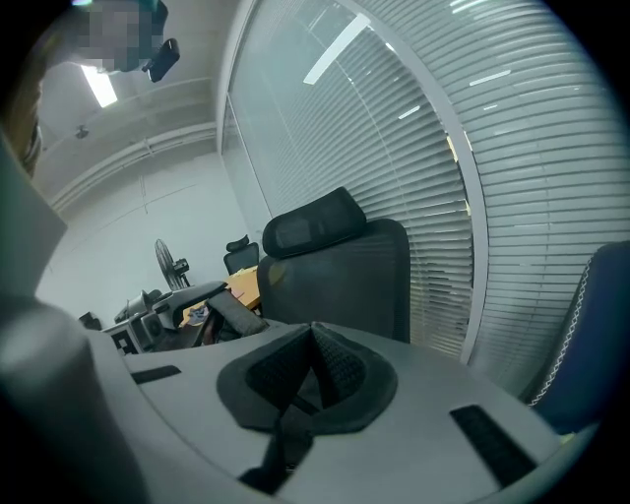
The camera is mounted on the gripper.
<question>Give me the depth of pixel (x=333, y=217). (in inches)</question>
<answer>About 16.6 inches from the camera.</answer>
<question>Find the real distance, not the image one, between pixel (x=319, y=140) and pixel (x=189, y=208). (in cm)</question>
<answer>Approximately 209.7 centimeters.</answer>
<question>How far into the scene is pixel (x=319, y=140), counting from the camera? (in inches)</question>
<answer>18.7 inches, roughly.</answer>
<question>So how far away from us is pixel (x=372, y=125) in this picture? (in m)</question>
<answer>Its depth is about 0.319 meters.</answer>
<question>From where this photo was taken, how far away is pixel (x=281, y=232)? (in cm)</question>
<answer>Somewhere near 51.0 centimeters.</answer>
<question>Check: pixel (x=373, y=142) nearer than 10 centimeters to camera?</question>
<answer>No.</answer>
